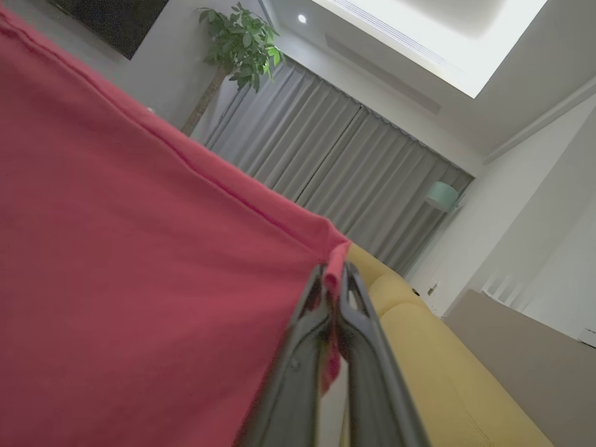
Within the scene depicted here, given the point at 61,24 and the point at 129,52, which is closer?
the point at 61,24

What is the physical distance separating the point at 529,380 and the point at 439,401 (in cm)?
45.1

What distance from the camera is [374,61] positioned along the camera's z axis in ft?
11.114

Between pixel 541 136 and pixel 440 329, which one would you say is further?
pixel 541 136

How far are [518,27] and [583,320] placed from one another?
76.38 inches

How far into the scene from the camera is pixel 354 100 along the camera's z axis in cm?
376.5

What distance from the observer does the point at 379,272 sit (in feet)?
8.851

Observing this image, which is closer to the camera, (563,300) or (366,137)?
(563,300)

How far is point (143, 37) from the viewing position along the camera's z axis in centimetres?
257.2

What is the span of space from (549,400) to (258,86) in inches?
130.89

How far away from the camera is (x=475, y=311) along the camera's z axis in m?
1.341

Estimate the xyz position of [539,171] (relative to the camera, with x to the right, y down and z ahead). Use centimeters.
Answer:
(141.7, -31.2, 167.3)

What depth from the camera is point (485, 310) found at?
1.253 metres

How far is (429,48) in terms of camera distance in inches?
109.04

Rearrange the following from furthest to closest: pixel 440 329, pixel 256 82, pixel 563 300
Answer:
1. pixel 256 82
2. pixel 563 300
3. pixel 440 329

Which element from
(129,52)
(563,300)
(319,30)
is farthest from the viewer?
(319,30)

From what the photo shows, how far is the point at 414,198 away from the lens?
3.586m

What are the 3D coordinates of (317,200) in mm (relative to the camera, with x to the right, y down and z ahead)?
(245, -276, 3817)

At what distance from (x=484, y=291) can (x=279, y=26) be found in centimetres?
395.4

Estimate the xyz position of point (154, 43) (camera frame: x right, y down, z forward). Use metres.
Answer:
(-1.186, -1.500, 2.767)

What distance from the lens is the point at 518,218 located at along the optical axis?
1556mm

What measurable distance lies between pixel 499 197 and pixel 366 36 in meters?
2.085

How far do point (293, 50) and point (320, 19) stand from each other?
0.598 m
